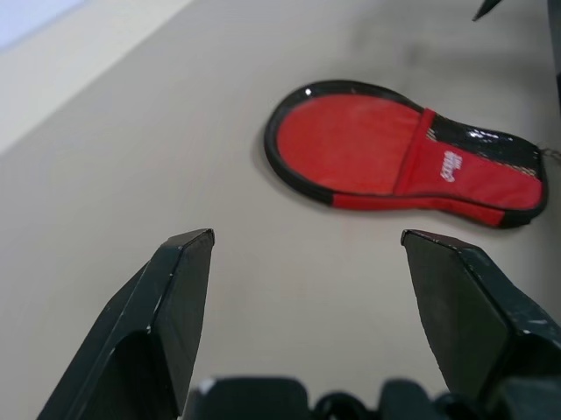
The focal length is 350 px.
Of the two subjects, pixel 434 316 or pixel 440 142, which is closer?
pixel 434 316

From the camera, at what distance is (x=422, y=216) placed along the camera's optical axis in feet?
1.074

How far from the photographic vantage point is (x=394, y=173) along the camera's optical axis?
0.346 m

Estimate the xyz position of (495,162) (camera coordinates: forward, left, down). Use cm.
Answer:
(34.8, -21.8, -5.0)

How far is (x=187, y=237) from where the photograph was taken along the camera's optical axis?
0.290ft

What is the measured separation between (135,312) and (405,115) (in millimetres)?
393

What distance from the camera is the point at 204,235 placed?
9.6 centimetres

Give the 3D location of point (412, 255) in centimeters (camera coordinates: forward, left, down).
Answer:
(10.2, -3.9, 1.3)

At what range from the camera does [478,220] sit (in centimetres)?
32.0

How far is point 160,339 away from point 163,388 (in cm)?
1.1

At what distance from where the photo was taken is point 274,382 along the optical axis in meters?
0.058

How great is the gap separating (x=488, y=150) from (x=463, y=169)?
45 mm

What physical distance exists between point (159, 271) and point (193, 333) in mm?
18

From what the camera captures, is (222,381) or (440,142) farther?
(440,142)

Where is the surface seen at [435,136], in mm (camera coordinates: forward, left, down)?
(369, -165, -81)

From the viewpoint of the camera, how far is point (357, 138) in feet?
1.245

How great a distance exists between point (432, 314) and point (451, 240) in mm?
19

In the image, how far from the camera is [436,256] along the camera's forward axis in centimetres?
8.5

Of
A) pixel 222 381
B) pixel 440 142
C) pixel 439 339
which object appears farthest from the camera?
pixel 440 142

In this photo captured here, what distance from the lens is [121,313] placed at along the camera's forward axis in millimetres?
63

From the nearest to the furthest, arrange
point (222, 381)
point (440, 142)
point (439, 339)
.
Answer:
1. point (222, 381)
2. point (439, 339)
3. point (440, 142)

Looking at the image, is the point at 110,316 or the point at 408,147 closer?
the point at 110,316
